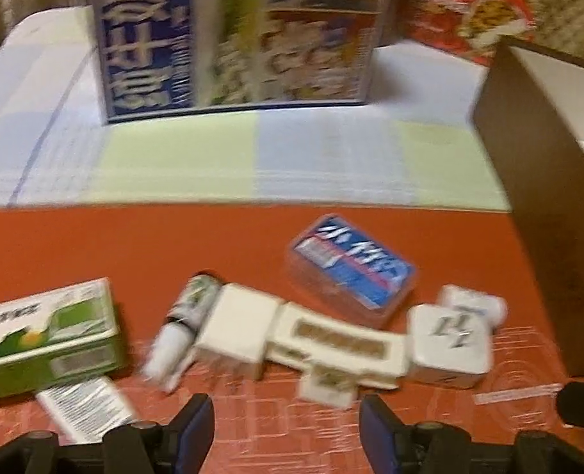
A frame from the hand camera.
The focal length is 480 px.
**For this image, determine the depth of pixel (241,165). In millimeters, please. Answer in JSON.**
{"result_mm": 428}

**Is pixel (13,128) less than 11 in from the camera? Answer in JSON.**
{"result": false}

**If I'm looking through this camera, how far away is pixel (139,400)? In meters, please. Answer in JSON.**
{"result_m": 0.274}

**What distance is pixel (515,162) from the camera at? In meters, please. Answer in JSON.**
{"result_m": 0.426}

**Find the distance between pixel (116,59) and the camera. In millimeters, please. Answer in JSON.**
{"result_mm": 398}

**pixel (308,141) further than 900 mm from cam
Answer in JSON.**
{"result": false}

